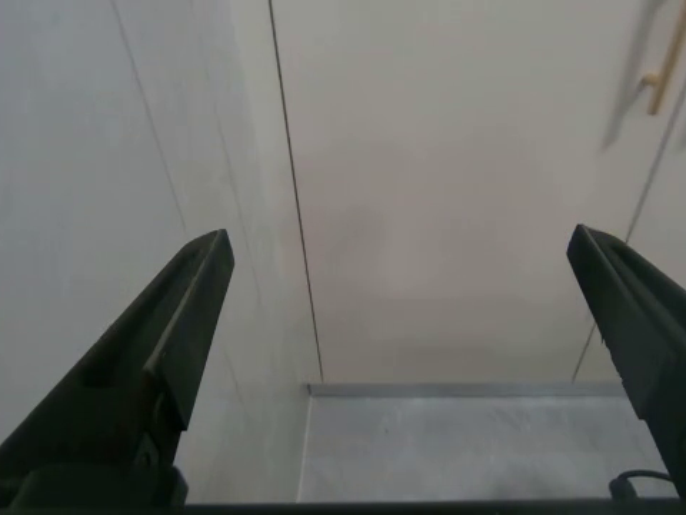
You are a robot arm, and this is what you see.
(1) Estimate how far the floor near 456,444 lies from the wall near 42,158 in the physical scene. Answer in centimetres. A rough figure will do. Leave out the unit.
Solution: 74
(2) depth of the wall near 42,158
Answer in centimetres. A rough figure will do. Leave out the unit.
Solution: 18
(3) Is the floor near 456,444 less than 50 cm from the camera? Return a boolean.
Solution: false
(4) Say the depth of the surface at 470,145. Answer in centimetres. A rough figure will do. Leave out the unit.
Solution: 48
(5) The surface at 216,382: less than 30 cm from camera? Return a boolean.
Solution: false
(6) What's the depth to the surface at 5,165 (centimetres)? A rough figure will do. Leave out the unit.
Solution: 16
